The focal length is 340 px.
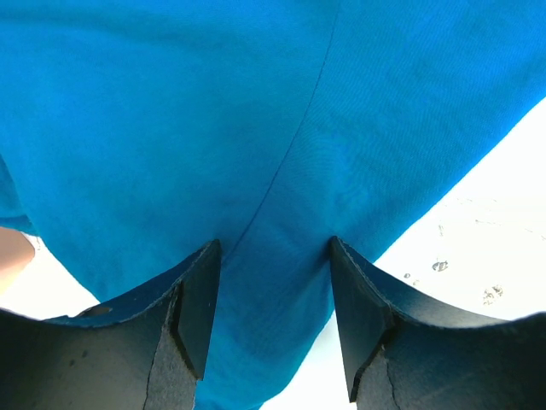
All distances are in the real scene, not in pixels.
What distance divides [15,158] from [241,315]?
127 millimetres

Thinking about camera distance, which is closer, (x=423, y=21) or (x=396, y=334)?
(x=396, y=334)

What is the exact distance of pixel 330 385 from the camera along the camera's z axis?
6.80 inches

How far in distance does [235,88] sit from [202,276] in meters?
0.08

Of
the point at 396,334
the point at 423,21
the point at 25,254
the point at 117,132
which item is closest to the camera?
the point at 396,334

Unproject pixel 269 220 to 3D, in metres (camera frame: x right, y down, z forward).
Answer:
(-0.004, 0.006, 0.145)

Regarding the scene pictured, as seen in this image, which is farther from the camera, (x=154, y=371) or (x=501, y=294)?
(x=501, y=294)

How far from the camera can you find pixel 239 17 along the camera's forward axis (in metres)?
0.13

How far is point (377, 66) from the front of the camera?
0.13m

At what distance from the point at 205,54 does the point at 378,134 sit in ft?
0.25

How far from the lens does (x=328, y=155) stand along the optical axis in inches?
5.37

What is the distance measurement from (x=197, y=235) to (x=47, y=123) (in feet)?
0.28

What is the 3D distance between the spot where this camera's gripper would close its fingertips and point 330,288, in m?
0.03

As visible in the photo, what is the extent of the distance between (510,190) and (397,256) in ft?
0.17

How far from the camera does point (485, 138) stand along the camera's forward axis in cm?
12.8

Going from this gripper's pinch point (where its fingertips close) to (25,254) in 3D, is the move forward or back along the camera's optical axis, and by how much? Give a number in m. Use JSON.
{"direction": "forward", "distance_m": 0.041}

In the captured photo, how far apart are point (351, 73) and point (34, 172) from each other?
5.81 inches

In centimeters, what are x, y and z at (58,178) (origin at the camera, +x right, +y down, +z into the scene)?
(-10.2, -1.3, 15.3)

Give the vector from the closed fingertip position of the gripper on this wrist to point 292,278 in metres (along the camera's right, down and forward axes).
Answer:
(0.008, 0.013, -0.002)

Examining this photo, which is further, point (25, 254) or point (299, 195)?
point (25, 254)

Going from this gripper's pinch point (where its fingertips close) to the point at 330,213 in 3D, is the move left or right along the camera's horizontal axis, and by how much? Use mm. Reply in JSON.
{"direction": "right", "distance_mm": 24}

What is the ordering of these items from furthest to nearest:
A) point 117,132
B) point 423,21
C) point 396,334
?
1. point 117,132
2. point 423,21
3. point 396,334

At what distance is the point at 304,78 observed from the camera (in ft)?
0.44

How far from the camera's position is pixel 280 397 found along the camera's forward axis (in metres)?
0.18

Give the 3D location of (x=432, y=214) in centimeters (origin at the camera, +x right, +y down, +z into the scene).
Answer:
(6.6, 0.4, 14.1)

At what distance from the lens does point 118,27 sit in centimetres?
14.0

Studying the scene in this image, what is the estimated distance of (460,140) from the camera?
130 mm
